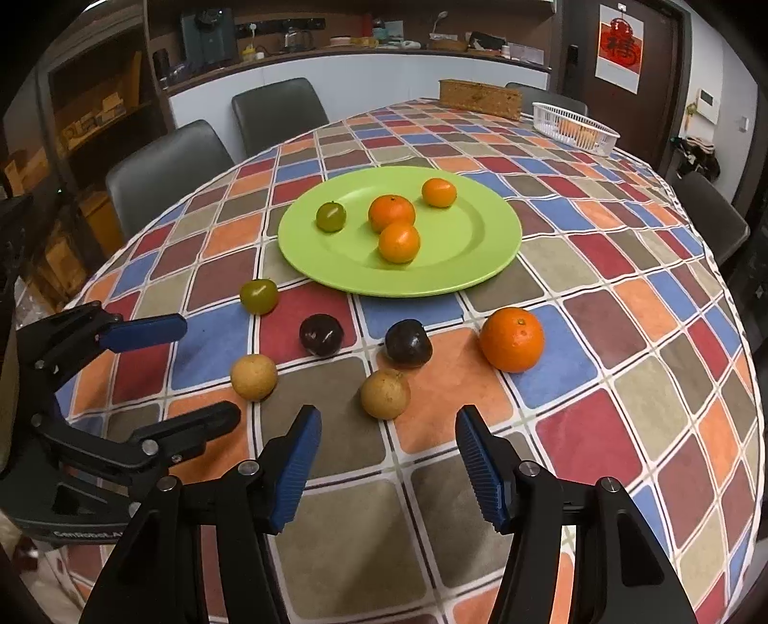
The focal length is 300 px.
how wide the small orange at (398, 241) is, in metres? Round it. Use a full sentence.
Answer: A gripper closing on the small orange at (398, 241) needs an opening of about 0.03 m.
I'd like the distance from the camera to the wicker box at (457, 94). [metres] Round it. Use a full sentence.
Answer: The wicker box at (457, 94) has a depth from the camera of 0.67 m.
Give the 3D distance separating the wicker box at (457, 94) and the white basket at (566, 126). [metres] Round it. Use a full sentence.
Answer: The distance from the wicker box at (457, 94) to the white basket at (566, 126) is 0.35 m.
